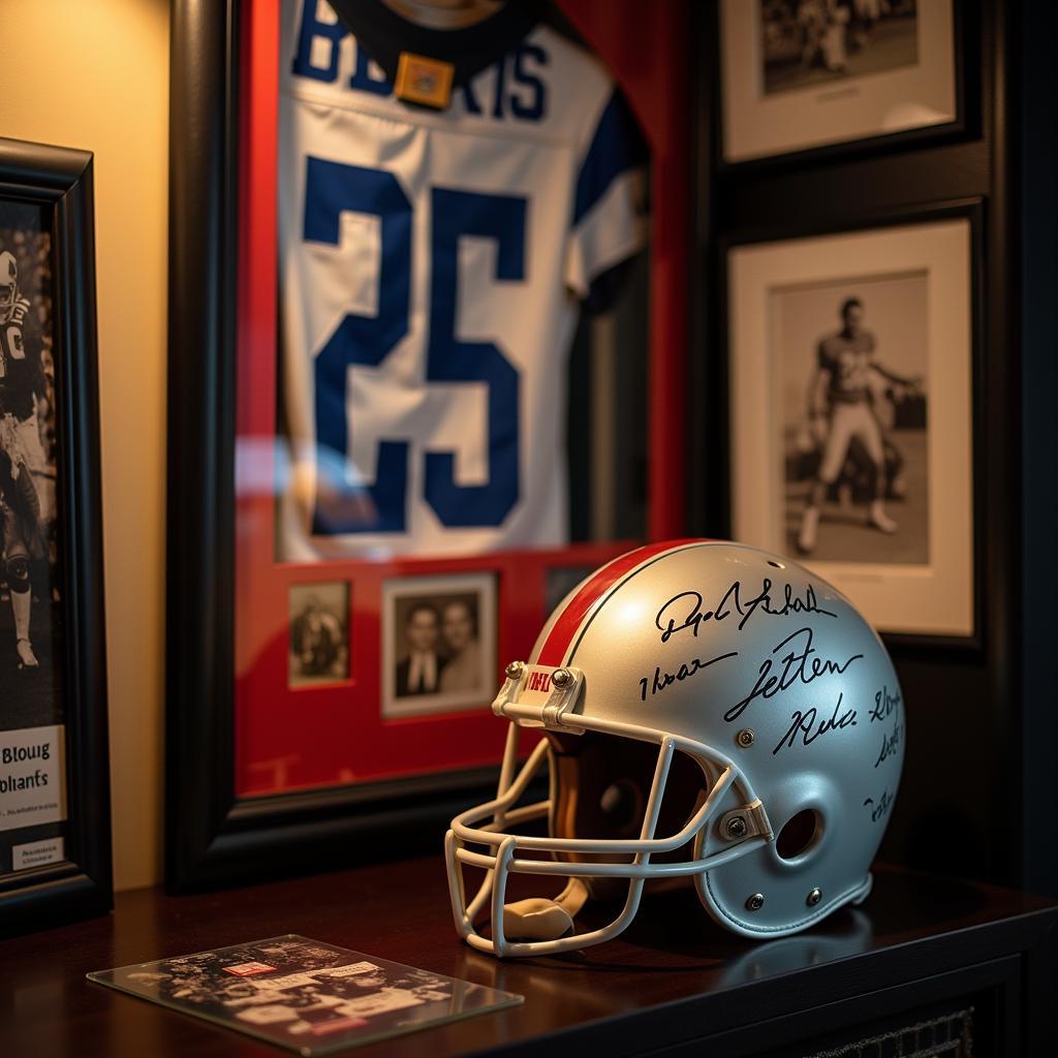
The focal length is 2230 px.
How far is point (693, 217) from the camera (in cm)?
184.8
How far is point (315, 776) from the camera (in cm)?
164.2
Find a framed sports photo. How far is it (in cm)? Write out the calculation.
Pixel: (862, 413)
Opposite edges: (836, 232), (893, 632)
Size in the image = sqrt((893 - 836)**2 + (632 - 232)**2) = 404 px
Actual size ~ 31.7 cm
Depth = focal length * actual size / size in the image = 2230 * 31.7 / 404 = 175.0 cm
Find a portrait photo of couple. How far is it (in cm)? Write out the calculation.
Pixel: (439, 645)
Opposite edges: (425, 711), (454, 577)
Size in the image = sqrt((454 - 425)**2 + (711 - 577)**2) = 137 px
Actual size ~ 10.6 cm
Depth = focal length * actual size / size in the image = 2230 * 10.6 / 137 = 172.5 cm
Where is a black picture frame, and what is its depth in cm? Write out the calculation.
Pixel: (977, 383)
Opposite edges: (847, 218), (977, 659)
Size in the image = sqrt((977 - 847)**2 + (659 - 218)**2) = 460 px
Actual size ~ 34.9 cm
Depth = focal length * actual size / size in the image = 2230 * 34.9 / 460 = 169.2 cm
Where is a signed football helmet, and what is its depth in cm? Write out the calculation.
Pixel: (687, 753)
Opposite edges: (452, 899), (874, 635)
Size in the image = sqrt((874 - 452)**2 + (899 - 635)**2) = 498 px
Actual size ~ 32.7 cm
Depth = focal length * actual size / size in the image = 2230 * 32.7 / 498 = 146.4 cm
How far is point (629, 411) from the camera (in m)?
1.841
